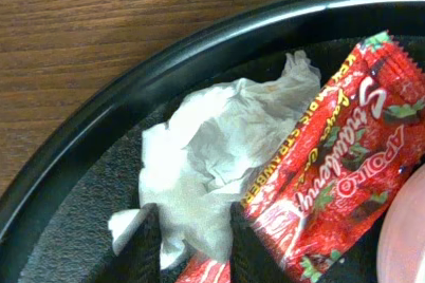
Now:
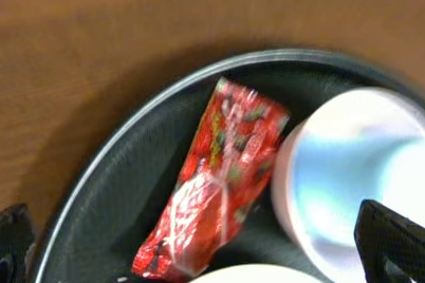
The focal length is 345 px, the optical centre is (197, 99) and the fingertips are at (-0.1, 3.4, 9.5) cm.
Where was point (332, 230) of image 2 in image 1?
out of view
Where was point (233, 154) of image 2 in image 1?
[334, 171]
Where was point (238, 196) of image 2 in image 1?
[318, 237]
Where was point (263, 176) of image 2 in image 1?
[369, 215]
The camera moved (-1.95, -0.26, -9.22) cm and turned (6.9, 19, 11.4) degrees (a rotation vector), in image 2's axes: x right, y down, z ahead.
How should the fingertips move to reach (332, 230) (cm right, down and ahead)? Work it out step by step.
Same point in image 1: out of view, so can't triangulate
Estimated depth ~ 21.2 cm
Right of the camera ~ 8.4 cm
Down from the camera ~ 8.2 cm
From the fingertips = (right, down, depth) - fingertips = (8.4, 8.2, 21.2) - (-0.1, 3.4, 9.5) = (8.5, 4.8, 11.7) cm
Would the fingertips close on that exact spot? no
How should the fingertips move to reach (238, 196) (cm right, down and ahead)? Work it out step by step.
Same point in image 1: (318, 237)
Lens distortion: small
With the camera's turn undone = (318, 237) rotated by (-6.9, -19, -11.4) degrees = (231, 260)
Shift in y = 260 - 196 = 64 px
Pixels from centre = 260 - 99 = 161 px
Depth = (focal length * move down - pixels from centre * move ahead) / shift = (345 * (-0.26) - 161 * (-9.22)) / 64 = (-89.7 - (-1484.42)) / 64 = 1394.72 / 64 = 21.8 cm
Right of the camera = (x - centre x) * depth / focal length = (238 - 197) * 21.8 / 345 = 2.6 cm
Down from the camera = (y - centre y) * depth / focal length = (196 - 99) * 21.8 / 345 = 6.1 cm
From the fingertips = (right, down, depth) - fingertips = (2.6, 6.1, 21.8) - (-0.1, 3.4, 9.5) = (2.7, 2.7, 12.3) cm
Would the fingertips close on that exact spot? no
